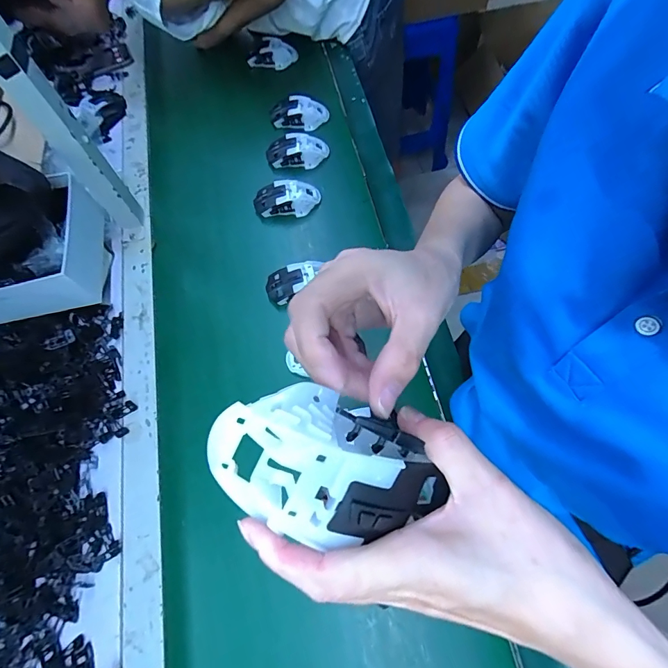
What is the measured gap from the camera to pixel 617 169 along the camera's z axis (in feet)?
0.673

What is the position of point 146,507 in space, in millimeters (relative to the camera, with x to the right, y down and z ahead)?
(-255, 235, 542)

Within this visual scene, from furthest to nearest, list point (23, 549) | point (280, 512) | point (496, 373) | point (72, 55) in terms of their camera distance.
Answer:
point (72, 55)
point (23, 549)
point (496, 373)
point (280, 512)

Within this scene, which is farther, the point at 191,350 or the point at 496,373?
the point at 191,350

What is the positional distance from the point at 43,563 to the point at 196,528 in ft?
0.673

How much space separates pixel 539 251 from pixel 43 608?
0.668 meters

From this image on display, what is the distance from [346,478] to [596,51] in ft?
0.802

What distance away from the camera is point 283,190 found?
688 millimetres

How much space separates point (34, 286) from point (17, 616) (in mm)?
413

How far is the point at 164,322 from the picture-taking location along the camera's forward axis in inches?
27.77

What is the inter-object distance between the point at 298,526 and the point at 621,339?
0.191 m

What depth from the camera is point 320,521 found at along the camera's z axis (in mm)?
166

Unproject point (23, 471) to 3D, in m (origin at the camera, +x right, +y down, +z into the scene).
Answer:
(-0.396, 0.176, 0.509)

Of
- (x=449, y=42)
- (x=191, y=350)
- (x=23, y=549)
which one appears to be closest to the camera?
(x=23, y=549)

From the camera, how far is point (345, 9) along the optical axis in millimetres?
792

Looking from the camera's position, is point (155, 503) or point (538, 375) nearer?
point (538, 375)

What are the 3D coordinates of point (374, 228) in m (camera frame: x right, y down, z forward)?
(0.070, -0.182, 0.688)

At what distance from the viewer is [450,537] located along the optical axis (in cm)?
16.2

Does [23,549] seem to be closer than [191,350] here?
Yes

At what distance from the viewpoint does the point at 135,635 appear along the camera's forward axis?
1.582 feet

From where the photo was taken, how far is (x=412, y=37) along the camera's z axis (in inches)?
45.31

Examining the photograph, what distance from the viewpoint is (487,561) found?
0.510 ft

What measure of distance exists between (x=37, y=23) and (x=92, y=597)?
1.062 meters
